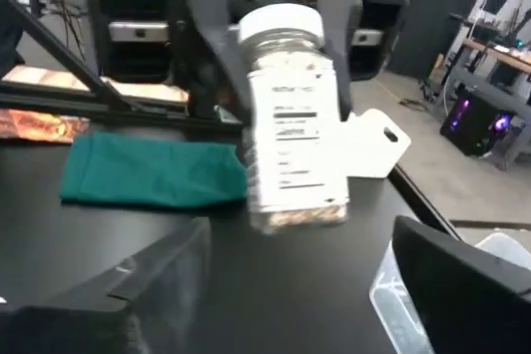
hand-frame displacement to the white lid seen at (296, 16) (centimetres; count left and up and forward as positive) = (0, 7, 8)
fingertip advance needed to reach the cloth seen at (124, 169) (centimetres) = 33
the white-lidded jar seen at (298, 187) depth along approach from the fingertips (centimetres) = 4
